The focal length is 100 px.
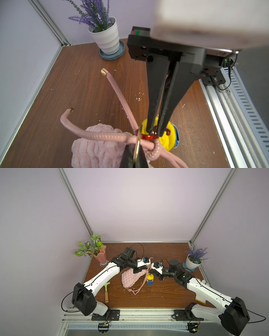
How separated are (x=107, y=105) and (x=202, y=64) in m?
0.33

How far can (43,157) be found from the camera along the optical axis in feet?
0.99

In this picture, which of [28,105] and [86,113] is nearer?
[86,113]

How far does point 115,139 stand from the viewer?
0.289ft

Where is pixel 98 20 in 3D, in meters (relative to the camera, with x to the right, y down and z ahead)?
(-0.135, -0.224, 0.367)

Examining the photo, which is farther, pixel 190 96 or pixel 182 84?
pixel 190 96

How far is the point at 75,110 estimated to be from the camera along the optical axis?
37.2 centimetres

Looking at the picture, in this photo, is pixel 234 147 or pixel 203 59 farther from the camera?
pixel 234 147

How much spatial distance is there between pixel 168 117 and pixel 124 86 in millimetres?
302

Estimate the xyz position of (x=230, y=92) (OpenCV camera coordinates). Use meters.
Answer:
(0.320, 0.027, 0.325)

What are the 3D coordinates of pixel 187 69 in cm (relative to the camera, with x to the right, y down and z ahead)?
(4.7, -1.2, 8.8)

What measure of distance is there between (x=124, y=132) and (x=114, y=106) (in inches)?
10.03

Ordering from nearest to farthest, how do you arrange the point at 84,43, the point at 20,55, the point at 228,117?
the point at 228,117
the point at 20,55
the point at 84,43

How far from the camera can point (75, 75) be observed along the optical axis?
1.573 feet

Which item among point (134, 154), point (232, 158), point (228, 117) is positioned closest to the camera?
point (134, 154)

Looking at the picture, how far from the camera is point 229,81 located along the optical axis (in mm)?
341

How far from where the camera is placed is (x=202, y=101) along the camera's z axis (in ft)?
1.05

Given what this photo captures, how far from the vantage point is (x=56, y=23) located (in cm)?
57.1

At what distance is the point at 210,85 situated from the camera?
342 mm

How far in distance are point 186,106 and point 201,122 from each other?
0.179 ft

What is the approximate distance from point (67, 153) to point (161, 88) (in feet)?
1.22

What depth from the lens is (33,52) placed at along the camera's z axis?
476 millimetres

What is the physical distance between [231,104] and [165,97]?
1.140 ft
